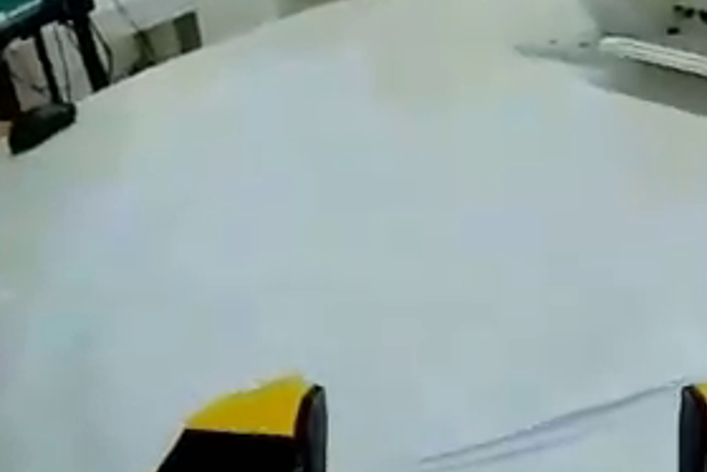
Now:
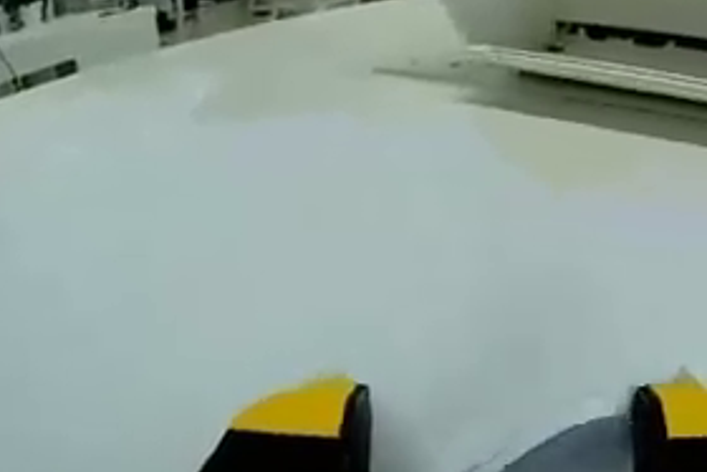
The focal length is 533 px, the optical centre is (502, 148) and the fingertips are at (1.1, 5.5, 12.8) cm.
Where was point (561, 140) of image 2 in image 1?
[665, 131]
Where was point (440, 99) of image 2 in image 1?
[554, 81]
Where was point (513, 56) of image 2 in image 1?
[637, 49]
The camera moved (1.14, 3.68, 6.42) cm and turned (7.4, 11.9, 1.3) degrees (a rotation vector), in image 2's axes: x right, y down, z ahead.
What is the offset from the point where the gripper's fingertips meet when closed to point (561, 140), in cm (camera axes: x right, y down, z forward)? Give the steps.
Match in image 1: (665, 131)
Lens distortion: small
Corrected for the turn = (665, 131) rotated by (-7.4, -11.9, -1.3) degrees = (550, 197)
Disparity in y = 197 - 140 = 57 px
Pixels from centre = 197 - 148 = 49 px
Depth = (focal length · move down - pixels from centre · move ahead) / disparity = (533 · 3.68 - 49 · 6.42) / 57 = (1961.44 - 314.58) / 57 = 1646.86 / 57 = 28.9 cm
Right of the camera = (x - centre x) · depth / focal length = (561 - 502) · 28.9 / 533 = 3.2 cm
Down from the camera = (y - centre y) · depth / focal length = (140 - 148) · 28.9 / 533 = -0.4 cm
From the fingertips = (right, down, depth) - fingertips = (3.2, -0.4, 28.9) - (1.1, 5.5, 12.8) = (2.1, -5.9, 16.1) cm
Would the fingertips close on that exact spot? no
